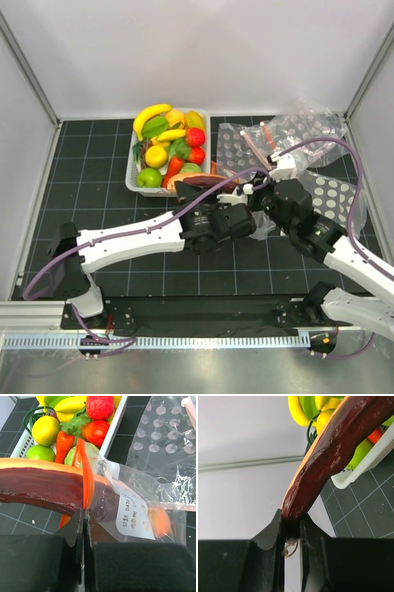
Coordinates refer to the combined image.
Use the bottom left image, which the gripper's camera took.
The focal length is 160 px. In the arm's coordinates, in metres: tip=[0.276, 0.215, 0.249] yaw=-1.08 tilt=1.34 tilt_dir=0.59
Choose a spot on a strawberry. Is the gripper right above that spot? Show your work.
Strawberry: at (99, 406)
Spot straight below the gripper: (126, 545)
Error right in the picture ≈ -0.005 m
Error up in the picture ≈ 0.270 m
Picture right, in the arm's axes = (cos(yaw), sin(yaw)) = (cos(-1.08), sin(-1.08)) = (0.471, -0.882)
Picture up, in the arm's axes = (-sin(yaw), cos(yaw)) = (0.882, 0.471)
Move = error right × picture right + error up × picture up = -0.005 × (0.471, -0.882) + 0.270 × (0.882, 0.471) = (0.236, 0.132) m
New position = tip + move = (0.276, 0.215) + (0.236, 0.132) = (0.512, 0.347) m
Length of the move = √(0.236² + 0.132²) = 0.270 m
Lined up (within 0.02 m)? 0.270 ≥ 0.02, so no
